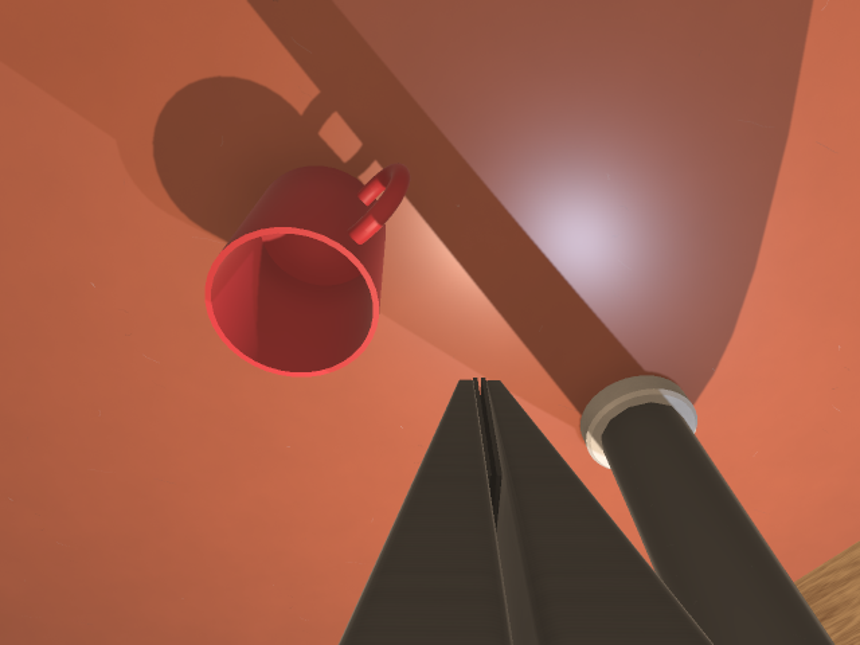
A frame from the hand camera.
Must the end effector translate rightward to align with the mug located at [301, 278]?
nope
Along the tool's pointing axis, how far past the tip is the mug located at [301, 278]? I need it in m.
approximately 0.227 m
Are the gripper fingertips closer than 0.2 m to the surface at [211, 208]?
nope
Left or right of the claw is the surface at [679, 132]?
right
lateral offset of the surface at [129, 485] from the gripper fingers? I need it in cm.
left 27.4 cm
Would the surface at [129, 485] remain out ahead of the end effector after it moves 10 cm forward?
yep
